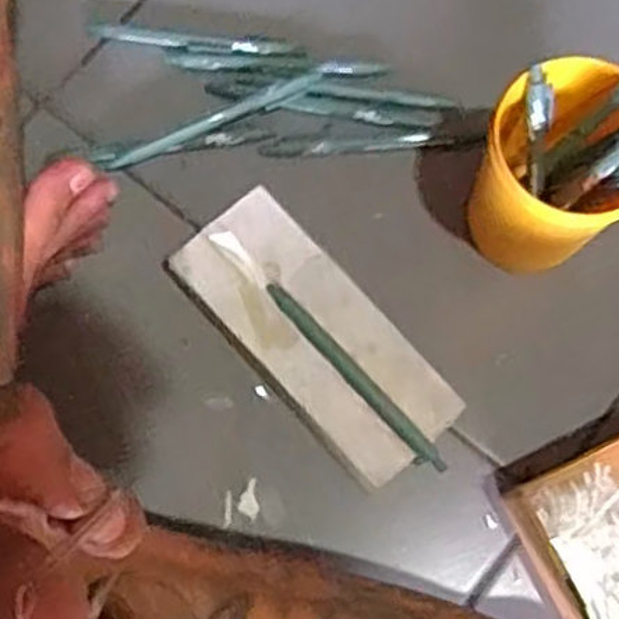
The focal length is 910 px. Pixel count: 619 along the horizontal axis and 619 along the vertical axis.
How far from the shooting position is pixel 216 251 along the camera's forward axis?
0.532 meters

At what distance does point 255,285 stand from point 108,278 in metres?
0.117

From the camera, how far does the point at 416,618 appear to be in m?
0.426

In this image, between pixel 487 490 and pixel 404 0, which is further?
pixel 404 0

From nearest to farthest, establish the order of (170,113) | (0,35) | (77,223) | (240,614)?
(240,614) → (0,35) → (77,223) → (170,113)

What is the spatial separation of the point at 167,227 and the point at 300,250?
107 millimetres

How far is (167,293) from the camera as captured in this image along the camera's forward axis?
599 mm

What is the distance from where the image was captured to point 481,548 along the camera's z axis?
53.2cm

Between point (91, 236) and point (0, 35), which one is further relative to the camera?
point (91, 236)

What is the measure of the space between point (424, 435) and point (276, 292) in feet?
0.384

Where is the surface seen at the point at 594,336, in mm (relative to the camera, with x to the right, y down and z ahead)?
(177, 17, 562)

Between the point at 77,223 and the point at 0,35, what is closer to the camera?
the point at 0,35

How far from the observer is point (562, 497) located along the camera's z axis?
534 mm

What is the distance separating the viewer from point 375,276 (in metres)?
0.582

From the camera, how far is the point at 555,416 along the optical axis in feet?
1.800

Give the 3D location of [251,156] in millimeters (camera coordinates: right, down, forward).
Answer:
(-37, -96, 583)

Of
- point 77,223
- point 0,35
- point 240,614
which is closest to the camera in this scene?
point 240,614

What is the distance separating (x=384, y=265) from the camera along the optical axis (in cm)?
58.2

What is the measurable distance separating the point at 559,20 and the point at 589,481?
1.073ft

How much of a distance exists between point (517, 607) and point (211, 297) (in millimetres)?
250

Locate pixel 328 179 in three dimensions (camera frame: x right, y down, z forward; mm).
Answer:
(12, -83, 584)

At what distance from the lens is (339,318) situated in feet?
1.712

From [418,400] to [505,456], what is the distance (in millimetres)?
76
